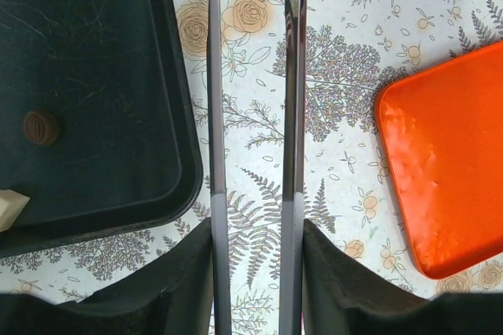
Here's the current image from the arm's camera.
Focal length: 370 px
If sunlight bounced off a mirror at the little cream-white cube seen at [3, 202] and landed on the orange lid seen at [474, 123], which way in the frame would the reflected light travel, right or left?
right
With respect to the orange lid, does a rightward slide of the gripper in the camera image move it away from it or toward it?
toward it
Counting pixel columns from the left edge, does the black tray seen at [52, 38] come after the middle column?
no
